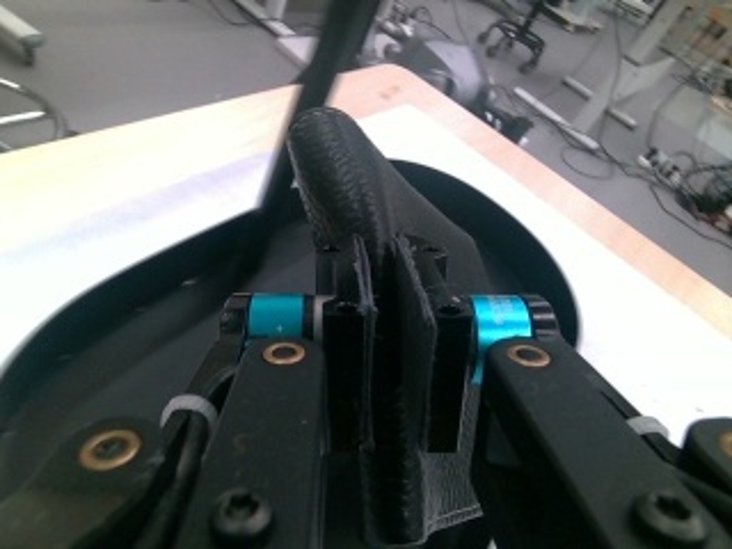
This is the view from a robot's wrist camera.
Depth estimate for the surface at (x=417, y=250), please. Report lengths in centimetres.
10.1 cm
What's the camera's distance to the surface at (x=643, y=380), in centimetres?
31.9 cm
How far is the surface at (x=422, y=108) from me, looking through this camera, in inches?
19.1 in
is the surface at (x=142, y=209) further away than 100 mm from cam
yes
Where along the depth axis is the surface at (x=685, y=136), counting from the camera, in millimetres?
3047 mm
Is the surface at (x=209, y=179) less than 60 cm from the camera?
yes
